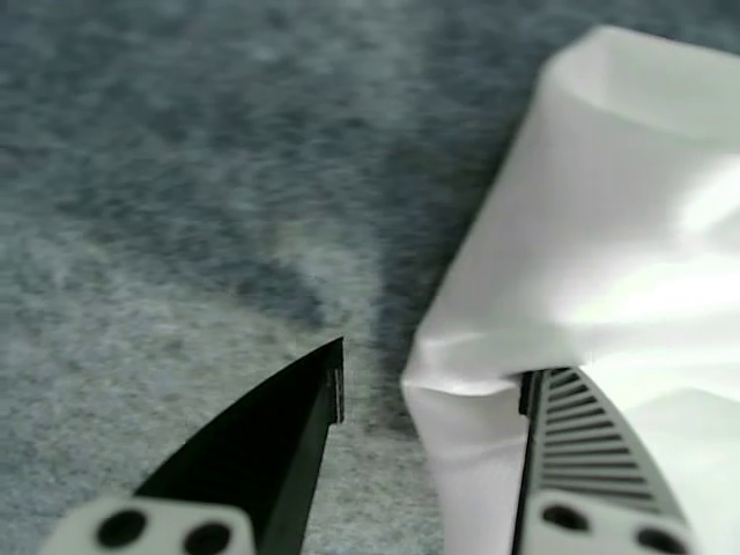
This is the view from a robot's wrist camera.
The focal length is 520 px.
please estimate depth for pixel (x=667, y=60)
~10.3 cm
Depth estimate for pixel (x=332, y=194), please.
~12.2 cm
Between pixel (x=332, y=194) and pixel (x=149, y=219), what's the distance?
~4.5 cm
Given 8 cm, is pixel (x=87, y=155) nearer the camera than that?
No
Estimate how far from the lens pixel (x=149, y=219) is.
~12.7 cm
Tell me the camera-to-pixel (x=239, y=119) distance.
~11.2 cm
